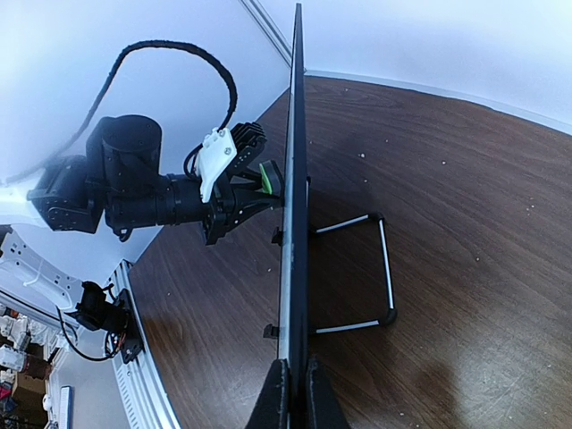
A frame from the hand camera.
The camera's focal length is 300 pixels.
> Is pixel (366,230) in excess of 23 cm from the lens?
Yes.
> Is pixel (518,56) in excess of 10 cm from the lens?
Yes.
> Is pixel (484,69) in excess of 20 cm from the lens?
Yes.
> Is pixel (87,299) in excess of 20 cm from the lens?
Yes.
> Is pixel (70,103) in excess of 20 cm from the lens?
Yes.
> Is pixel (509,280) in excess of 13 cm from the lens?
Yes.
